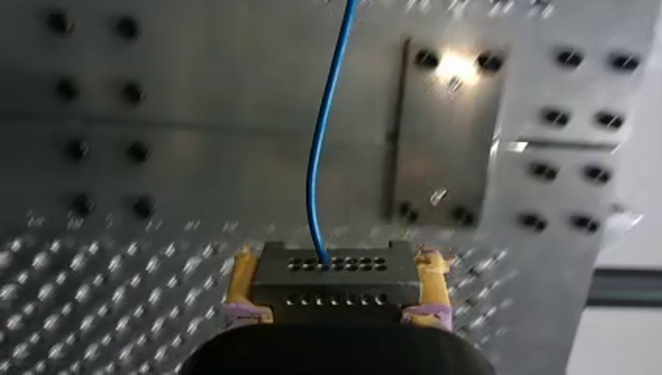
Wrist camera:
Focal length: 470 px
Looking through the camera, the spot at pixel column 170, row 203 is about 24.9 centimetres away.
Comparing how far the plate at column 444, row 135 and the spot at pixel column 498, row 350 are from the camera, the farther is the spot at pixel column 498, row 350.
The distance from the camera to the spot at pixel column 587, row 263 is 27.5 centimetres.
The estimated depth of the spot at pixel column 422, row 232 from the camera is 26.0 centimetres.
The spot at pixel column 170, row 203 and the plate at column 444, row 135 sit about 14.7 centimetres from each other.
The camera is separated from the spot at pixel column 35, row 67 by 22.3 centimetres.
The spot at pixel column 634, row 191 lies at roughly 28.3 centimetres from the camera.
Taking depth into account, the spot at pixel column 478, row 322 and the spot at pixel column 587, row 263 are 7.2 centimetres apart.
